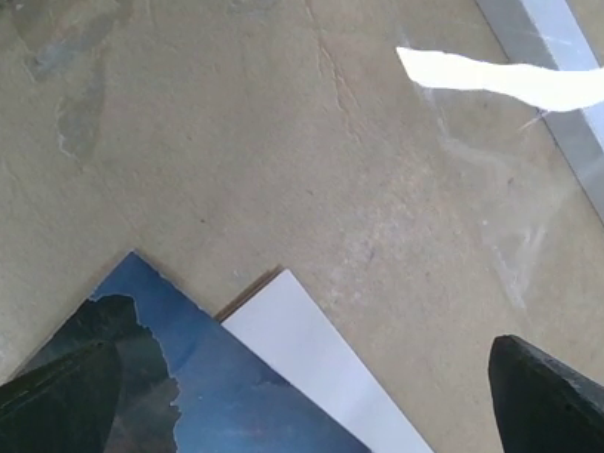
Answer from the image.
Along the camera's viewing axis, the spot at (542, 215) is 28.0 cm out.
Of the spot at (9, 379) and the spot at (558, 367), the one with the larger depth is the spot at (9, 379).
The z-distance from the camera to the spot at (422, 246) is 26.2 cm.
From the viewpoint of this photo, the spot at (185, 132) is 23.0 cm away.
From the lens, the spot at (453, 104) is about 26.2 cm away.
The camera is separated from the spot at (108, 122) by 22.2 cm.
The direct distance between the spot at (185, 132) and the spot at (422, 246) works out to 10.6 cm.
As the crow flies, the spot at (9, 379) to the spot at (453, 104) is 19.6 cm.
